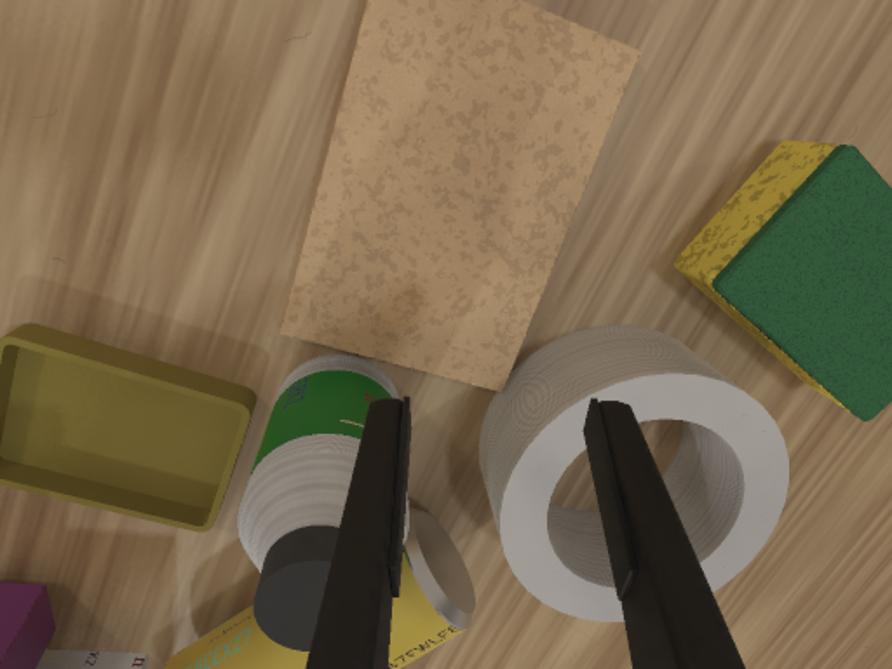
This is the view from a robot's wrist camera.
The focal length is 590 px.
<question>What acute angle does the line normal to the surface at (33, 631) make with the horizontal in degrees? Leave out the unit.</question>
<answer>0</answer>
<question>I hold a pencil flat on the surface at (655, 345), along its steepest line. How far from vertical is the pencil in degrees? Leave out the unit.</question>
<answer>0</answer>
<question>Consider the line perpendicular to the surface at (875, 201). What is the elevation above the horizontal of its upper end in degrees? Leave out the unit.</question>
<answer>90</answer>
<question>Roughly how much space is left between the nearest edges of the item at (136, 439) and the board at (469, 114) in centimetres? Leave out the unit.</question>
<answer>3</answer>
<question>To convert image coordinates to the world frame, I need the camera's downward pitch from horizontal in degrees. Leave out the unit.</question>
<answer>68</answer>
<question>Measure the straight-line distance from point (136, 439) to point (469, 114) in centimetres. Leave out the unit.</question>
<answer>18</answer>
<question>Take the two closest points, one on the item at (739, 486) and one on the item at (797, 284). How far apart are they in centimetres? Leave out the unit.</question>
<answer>2</answer>
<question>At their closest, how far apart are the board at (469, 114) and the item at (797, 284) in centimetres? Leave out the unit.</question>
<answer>5</answer>
